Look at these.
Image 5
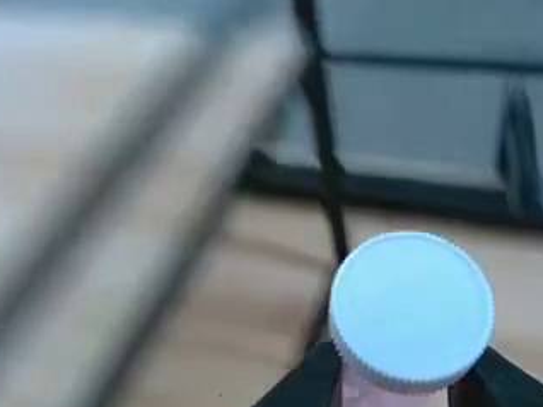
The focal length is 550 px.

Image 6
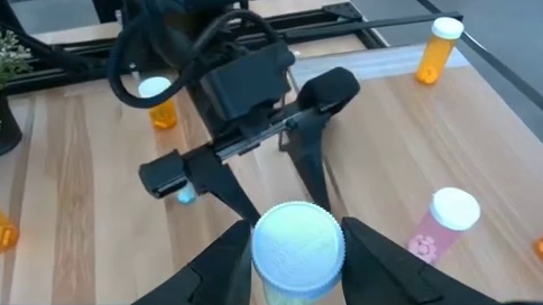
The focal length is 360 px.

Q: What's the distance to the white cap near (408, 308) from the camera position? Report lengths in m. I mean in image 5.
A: about 0.085 m
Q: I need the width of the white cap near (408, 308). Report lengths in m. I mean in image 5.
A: about 0.025 m
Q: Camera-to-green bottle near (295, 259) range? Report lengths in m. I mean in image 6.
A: about 0.093 m
